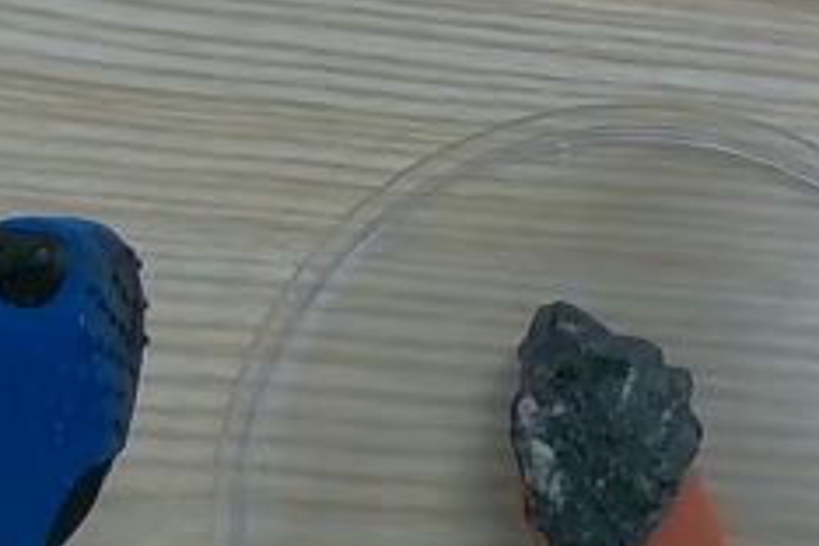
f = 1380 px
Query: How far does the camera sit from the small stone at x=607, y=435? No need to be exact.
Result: 6 inches
